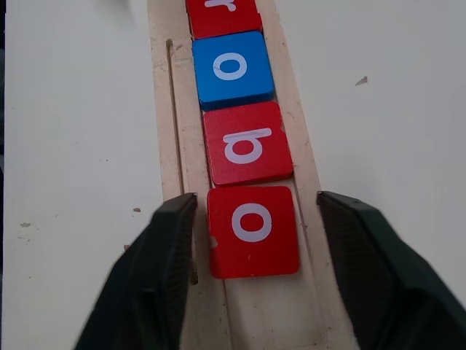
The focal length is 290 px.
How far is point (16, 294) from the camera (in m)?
0.112
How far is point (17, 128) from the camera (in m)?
0.129
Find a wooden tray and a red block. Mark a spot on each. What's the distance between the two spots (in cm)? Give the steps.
Wooden tray: at (295, 311), depth ≈ 10.0 cm
Red block: at (251, 219), depth ≈ 9.9 cm
Difference across the image ≈ 3.6 cm
Depth difference = 10.0 - 9.9 = 0.1 cm
Straight-line distance = √(difference across the image² + depth difference²) = √(3.6² + 0.1²) = 3.6 cm
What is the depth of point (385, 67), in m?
0.127
